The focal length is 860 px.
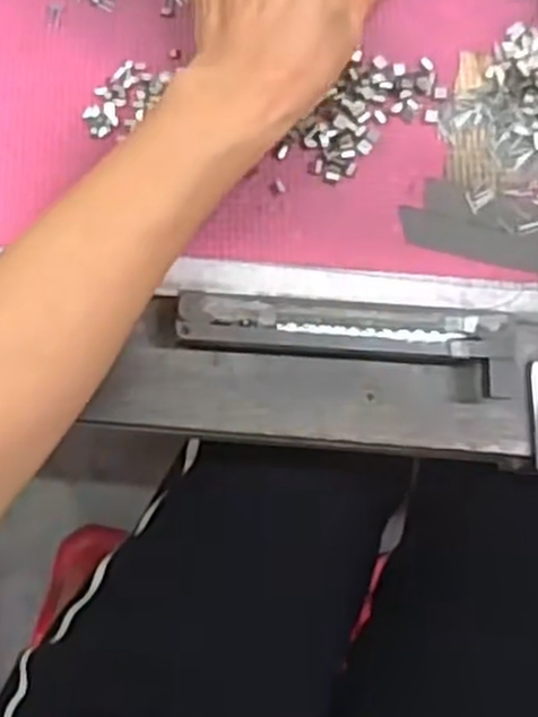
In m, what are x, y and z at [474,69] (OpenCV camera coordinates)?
(0.104, -0.147, 0.428)

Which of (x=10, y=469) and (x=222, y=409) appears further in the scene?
(x=222, y=409)

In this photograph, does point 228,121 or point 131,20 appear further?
point 131,20

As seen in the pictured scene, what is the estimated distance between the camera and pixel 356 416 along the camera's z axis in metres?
0.415

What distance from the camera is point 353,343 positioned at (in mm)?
394

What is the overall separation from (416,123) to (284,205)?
79mm

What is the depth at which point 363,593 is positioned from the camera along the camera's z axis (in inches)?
24.63

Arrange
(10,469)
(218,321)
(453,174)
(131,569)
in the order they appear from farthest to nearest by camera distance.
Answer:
(131,569)
(453,174)
(218,321)
(10,469)

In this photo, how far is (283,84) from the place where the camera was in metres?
0.351

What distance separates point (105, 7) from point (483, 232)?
220mm

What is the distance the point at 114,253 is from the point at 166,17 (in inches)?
6.45

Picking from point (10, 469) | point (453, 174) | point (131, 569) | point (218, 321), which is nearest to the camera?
point (10, 469)

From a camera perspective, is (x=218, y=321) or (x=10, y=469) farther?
(x=218, y=321)

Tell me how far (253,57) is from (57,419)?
0.556 ft

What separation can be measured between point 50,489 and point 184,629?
1.820 ft

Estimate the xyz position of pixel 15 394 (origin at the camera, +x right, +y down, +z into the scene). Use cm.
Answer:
(-9.1, 1.2, 30.5)

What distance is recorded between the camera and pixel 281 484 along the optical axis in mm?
602

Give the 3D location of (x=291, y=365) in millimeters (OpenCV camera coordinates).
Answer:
(10, 2, 419)

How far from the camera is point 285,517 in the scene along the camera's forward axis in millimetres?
602

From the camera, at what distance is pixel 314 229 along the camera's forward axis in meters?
0.412

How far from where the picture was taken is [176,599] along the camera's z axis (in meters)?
0.555

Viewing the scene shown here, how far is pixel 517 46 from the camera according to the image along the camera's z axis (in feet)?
1.405

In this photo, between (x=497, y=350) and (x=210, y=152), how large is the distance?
156mm
